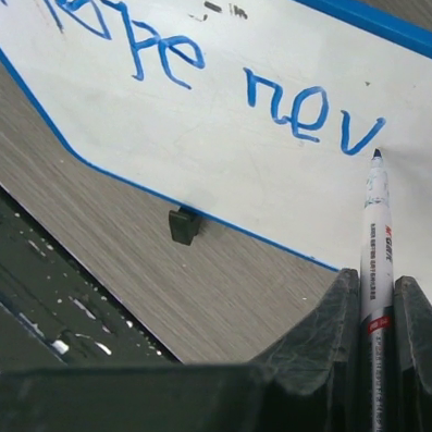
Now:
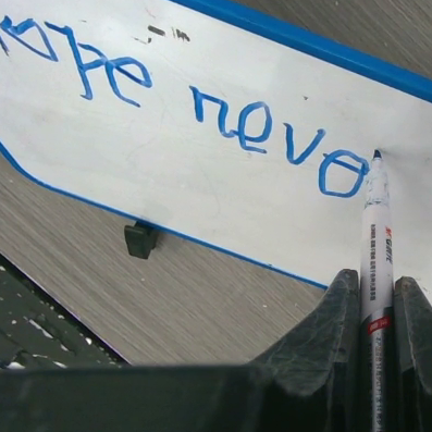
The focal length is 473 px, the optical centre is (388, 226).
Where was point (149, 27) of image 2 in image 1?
[206, 3]
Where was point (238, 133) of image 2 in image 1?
[291, 119]
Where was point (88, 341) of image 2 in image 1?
[129, 324]
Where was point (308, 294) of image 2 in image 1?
hidden
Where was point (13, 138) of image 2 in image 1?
[65, 119]
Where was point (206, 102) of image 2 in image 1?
[259, 86]
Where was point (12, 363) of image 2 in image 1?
[56, 342]
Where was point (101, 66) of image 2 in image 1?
[154, 46]
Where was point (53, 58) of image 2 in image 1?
[107, 36]
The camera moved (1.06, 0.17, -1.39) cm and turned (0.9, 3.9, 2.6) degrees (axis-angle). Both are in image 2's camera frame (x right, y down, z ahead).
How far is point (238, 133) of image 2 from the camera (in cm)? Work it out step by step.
Match in image 1: (291, 119)
Lens distortion: small
Without the rotation = (291, 119) rotated by (-0.9, -3.9, -2.6) degrees = (253, 130)
Parallax in x = 253 - 238 = 15 px
Pixels from centre = 253 - 388 = -135 px
Depth = (focal length · move right - pixels from centre · move ahead) / parallax = (473 · 1.06 - (-135) · (-1.39)) / 15 = (501.38 - 187.65) / 15 = 313.73 / 15 = 20.9 cm
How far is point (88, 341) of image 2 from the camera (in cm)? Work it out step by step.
Match in image 1: (129, 324)
Lens distortion: small
Without the rotation = (129, 324) rotated by (-0.9, -3.9, -2.6) degrees = (90, 349)
Parallax in y = 349 - 341 = 8 px, too small to triangulate
Estimated depth ≈ 35.8 cm
